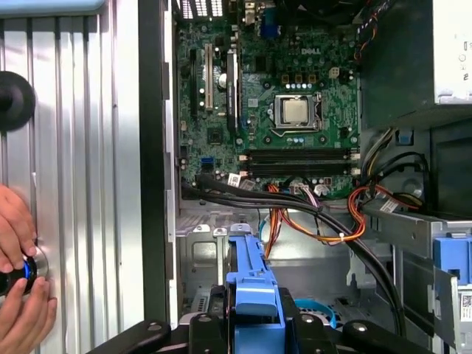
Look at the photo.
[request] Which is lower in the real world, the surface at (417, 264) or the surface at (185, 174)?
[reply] the surface at (185, 174)
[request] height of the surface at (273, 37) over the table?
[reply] 15 mm
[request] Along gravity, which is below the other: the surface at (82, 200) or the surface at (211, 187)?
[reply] the surface at (82, 200)
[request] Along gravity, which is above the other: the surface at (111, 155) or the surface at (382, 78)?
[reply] the surface at (382, 78)
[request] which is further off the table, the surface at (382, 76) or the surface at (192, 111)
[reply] the surface at (382, 76)
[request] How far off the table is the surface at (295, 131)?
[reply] 18 mm
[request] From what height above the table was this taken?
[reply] 413 mm
